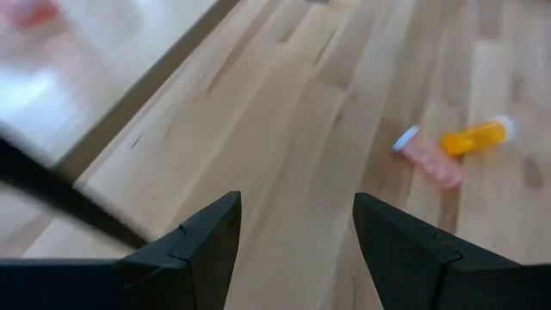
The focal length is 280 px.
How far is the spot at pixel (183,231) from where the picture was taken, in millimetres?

71 mm

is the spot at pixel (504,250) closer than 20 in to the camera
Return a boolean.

true

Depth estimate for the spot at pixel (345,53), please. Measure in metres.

0.349 m

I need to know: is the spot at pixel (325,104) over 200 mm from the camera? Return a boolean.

true

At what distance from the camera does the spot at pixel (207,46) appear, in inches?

13.6 in

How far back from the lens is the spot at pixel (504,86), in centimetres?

33.0 cm

